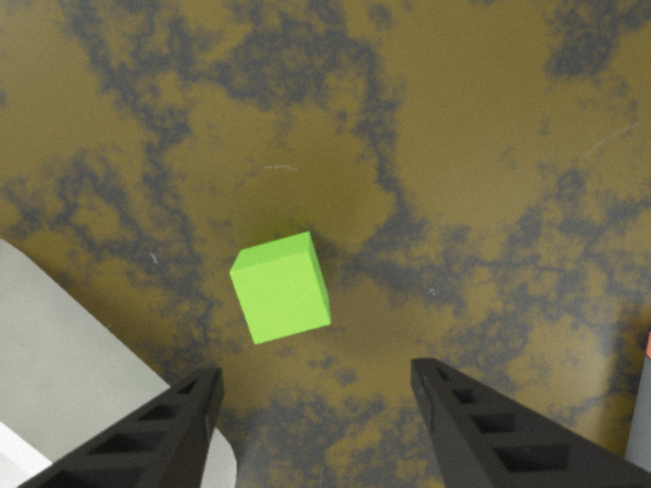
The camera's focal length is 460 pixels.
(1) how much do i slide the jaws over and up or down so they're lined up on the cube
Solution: 0.011 metres left; 0.006 metres up.
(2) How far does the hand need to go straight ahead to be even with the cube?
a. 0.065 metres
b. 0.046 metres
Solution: b
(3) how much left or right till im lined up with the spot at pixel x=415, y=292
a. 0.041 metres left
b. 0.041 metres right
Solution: b
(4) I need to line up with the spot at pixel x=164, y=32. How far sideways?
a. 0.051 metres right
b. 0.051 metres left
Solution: b
